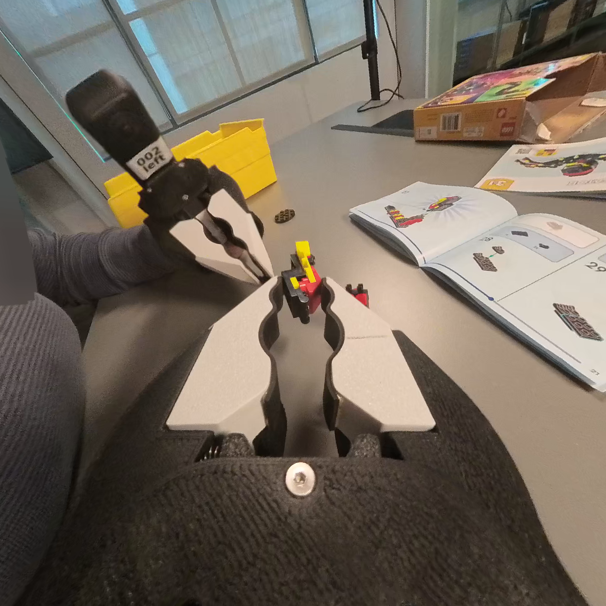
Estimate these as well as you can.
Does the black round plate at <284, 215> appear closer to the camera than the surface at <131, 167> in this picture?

No.

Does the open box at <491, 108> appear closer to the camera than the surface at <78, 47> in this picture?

Yes.

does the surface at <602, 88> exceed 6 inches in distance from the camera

Yes.

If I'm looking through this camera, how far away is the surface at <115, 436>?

0.061 metres from the camera.

